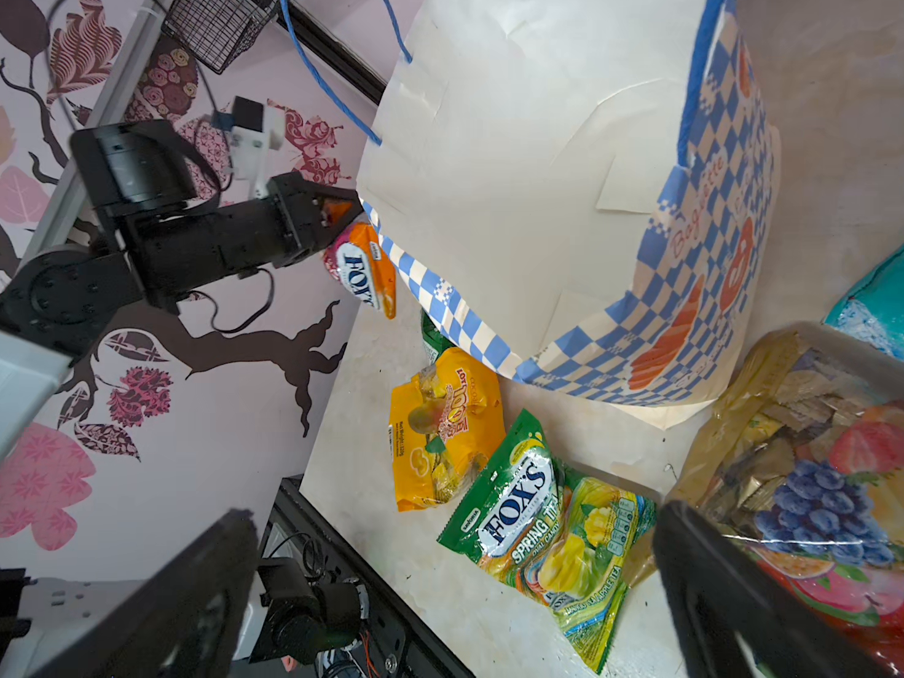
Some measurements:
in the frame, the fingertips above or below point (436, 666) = above
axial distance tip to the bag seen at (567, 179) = 42.4 centimetres
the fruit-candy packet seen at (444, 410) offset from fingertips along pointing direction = 30.4 centimetres
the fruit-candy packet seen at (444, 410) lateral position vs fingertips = left: 1.7 centimetres
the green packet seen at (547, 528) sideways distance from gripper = right: 8.1 centimetres
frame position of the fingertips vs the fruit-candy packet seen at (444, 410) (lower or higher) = lower
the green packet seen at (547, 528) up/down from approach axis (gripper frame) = down: 25.9 centimetres
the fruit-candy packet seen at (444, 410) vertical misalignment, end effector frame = down: 23.2 centimetres
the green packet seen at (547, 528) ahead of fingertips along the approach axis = 18.7 centimetres
